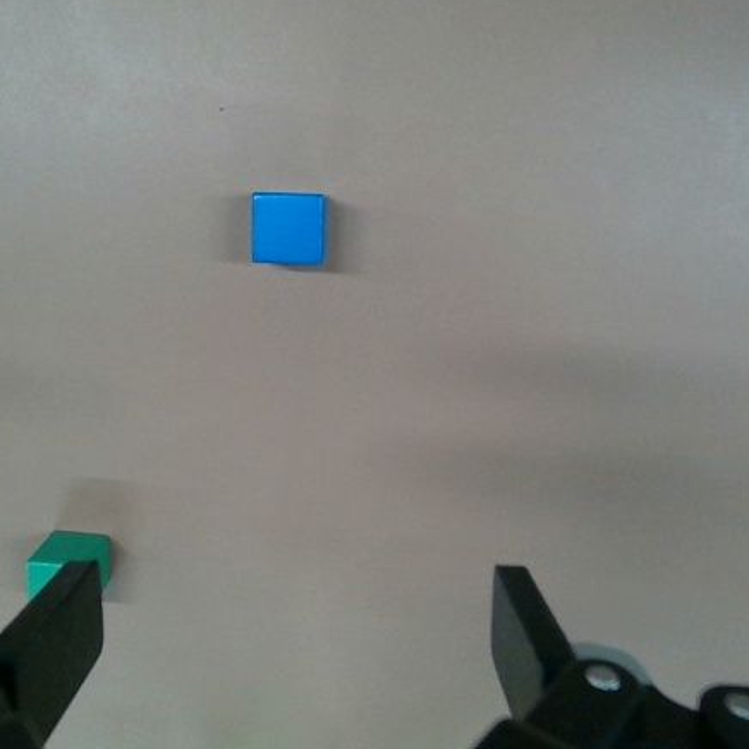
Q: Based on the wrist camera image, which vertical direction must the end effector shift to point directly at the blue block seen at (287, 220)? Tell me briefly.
The answer is up.
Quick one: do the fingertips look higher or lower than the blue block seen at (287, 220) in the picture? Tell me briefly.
The fingertips are lower in the picture.
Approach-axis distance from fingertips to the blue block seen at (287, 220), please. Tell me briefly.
31.5 cm along the approach axis.
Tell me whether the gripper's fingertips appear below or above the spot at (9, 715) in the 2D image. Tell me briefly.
The gripper's fingertips appear above the spot at (9, 715) in the 2D image.
